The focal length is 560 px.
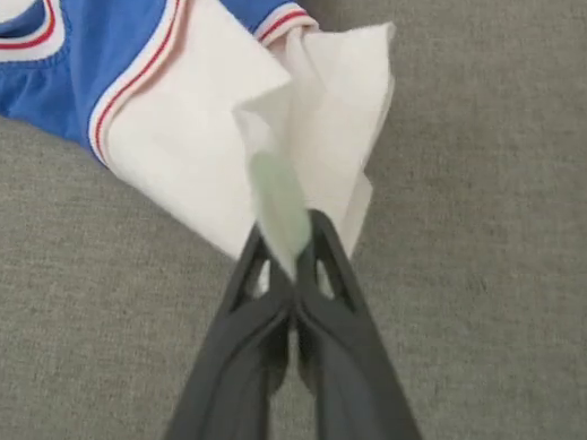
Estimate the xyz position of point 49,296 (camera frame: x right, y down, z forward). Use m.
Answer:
(-0.096, 0.030, 0.223)

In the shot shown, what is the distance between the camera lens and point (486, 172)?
21.4 centimetres

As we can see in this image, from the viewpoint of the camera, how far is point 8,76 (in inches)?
9.89

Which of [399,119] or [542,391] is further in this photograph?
[399,119]

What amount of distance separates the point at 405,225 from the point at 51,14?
184 mm

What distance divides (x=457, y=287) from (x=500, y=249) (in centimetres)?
2.1

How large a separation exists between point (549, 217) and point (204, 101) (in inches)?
5.18

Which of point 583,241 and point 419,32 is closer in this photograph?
point 583,241

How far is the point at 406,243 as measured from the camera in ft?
0.683

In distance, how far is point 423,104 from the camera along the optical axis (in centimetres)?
22.9

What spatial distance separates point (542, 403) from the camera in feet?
0.611

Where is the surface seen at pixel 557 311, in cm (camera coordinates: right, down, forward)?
(8.9, 3.1, 19.4)

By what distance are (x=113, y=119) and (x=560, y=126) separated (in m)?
0.168

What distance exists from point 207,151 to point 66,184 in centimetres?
10.9

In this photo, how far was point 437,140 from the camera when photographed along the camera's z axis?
0.221m

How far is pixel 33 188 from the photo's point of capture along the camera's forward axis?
241mm

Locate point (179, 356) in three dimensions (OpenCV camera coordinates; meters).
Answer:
(-0.041, 0.049, 0.208)

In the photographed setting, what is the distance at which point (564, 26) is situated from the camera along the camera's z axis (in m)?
0.236

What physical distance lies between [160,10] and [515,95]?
0.145 metres

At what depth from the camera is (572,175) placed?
0.209 meters
